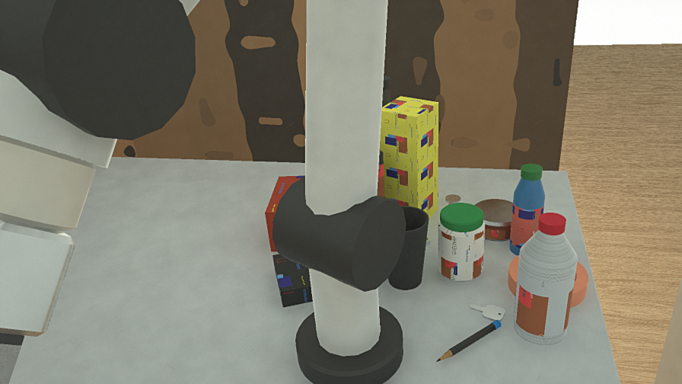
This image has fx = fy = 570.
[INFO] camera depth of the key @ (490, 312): 775 millimeters
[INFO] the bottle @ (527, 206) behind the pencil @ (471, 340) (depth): 117 millimeters
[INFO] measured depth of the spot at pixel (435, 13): 1194 millimeters
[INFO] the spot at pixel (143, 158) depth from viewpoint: 1323 millimeters
